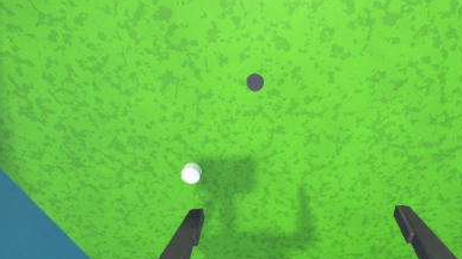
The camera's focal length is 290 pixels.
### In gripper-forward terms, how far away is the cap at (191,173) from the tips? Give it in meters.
0.267 m

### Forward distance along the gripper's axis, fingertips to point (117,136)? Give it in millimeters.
283 mm

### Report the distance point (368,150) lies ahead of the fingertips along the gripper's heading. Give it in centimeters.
28.2 cm

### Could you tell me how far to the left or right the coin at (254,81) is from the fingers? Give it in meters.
Left: 0.032 m

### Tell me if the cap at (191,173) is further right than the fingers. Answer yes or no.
No

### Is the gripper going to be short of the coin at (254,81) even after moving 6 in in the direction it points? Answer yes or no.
Yes

